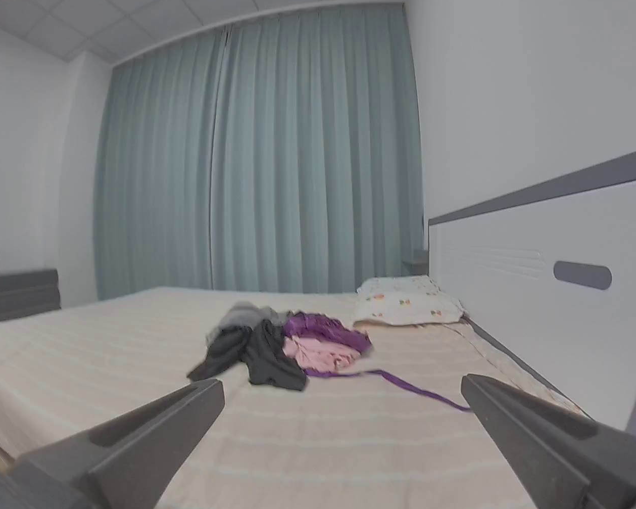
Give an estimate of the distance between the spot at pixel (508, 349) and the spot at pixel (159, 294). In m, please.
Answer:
1.90 meters
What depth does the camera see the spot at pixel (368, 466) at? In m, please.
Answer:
0.32 meters
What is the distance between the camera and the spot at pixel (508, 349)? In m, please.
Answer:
0.59 meters
